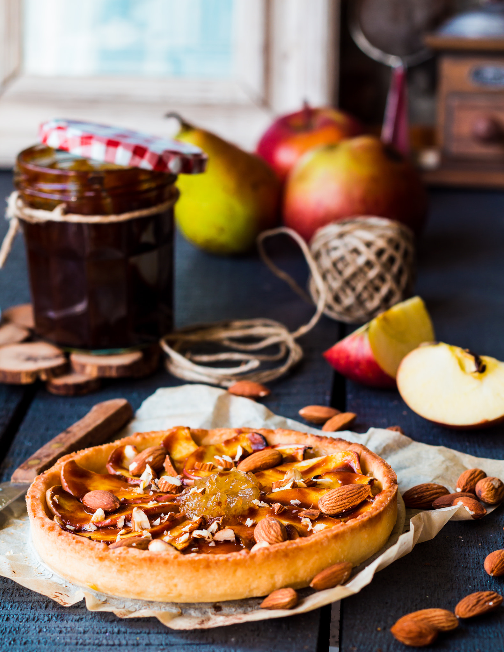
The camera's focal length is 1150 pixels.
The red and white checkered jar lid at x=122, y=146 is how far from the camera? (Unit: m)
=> About 0.541 metres.
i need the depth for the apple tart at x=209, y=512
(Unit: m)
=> 0.437 metres.
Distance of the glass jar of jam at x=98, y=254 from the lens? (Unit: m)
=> 0.565 metres, roughly.
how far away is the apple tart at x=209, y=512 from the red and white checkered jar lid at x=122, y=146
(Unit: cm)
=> Estimated: 19.2 centimetres.
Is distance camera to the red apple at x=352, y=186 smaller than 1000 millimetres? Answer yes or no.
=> Yes.
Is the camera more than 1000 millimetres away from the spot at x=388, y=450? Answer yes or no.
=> No.
